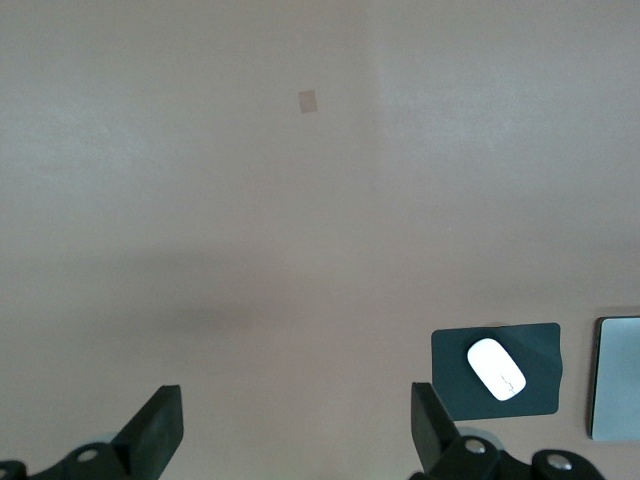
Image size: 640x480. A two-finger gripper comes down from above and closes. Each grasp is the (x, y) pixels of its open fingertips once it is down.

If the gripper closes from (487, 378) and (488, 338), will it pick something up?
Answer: No

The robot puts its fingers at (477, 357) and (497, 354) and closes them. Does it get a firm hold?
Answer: No

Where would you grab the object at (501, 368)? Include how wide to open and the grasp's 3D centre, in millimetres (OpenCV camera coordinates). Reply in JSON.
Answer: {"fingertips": [[473, 379], [513, 351]], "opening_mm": 77, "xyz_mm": [269, 192, 610]}

